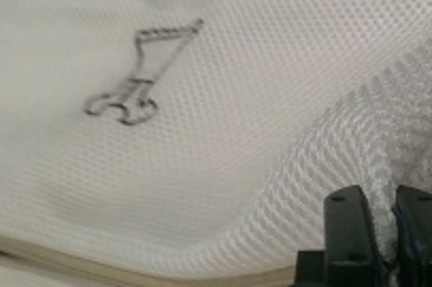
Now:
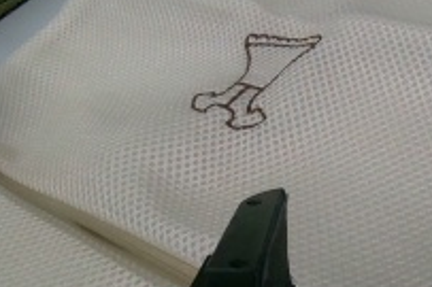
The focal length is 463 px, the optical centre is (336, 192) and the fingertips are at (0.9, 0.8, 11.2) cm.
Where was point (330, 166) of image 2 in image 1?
[221, 142]
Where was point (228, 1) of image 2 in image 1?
[116, 2]
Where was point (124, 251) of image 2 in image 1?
[33, 263]
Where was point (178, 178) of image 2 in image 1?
[78, 183]
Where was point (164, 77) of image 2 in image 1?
[60, 88]
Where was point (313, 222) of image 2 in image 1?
[206, 196]
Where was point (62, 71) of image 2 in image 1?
out of view
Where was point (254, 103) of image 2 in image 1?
[146, 96]
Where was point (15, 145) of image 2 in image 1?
out of view
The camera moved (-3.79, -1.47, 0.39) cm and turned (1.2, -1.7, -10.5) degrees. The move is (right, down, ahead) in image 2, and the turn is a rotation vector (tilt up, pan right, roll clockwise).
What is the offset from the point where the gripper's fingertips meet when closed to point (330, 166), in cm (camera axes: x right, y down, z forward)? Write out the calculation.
Match in image 1: (221, 142)
Lens distortion: small
Corrected for the turn = (221, 142) rotated by (-1.2, 1.7, 10.5) degrees = (246, 133)
Disparity in x = 246 - 330 = -84 px
Pixels from centre = 246 - 336 = -90 px
Depth = (focal length * move right - pixels from centre * move ahead) / disparity = (463 * (-3.79) - (-90) * 0.39) / (-84) = (-1754.77 - (-35.1)) / (-84) = -1719.67 / (-84) = 20.5 cm
Right of the camera = (x - centre x) * depth / focal length = (330 - 336) * 20.5 / 463 = -0.3 cm
Down from the camera = (y - centre y) * depth / focal length = (166 - 192) * 20.5 / 463 = -1.2 cm
From the fingertips = (right, down, depth) - fingertips = (-0.3, -1.2, 20.5) - (0.9, 0.8, 11.2) = (-1.2, -2.0, 9.3) cm
Between the fingers? no
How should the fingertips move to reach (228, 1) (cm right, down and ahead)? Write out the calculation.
Match in image 1: (116, 2)
Lens distortion: small
Corrected for the turn = (116, 2) rotated by (-1.2, 1.7, 10.5) degrees = (171, -19)
Disparity in x = 171 - 228 = -57 px
Pixels from centre = 171 - 336 = -165 px
Depth = (focal length * move right - pixels from centre * move ahead) / disparity = (463 * (-3.79) - (-165) * 0.39) / (-57) = (-1754.77 - (-64.35)) / (-57) = -1690.42 / (-57) = 29.7 cm
Right of the camera = (x - centre x) * depth / focal length = (228 - 336) * 29.7 / 463 = -6.9 cm
Down from the camera = (y - centre y) * depth / focal length = (1 - 192) * 29.7 / 463 = -12.3 cm
From the fingertips = (right, down, depth) - fingertips = (-6.9, -12.3, 29.7) - (0.9, 0.8, 11.2) = (-7.8, -13.1, 18.5) cm
Between the fingers? no
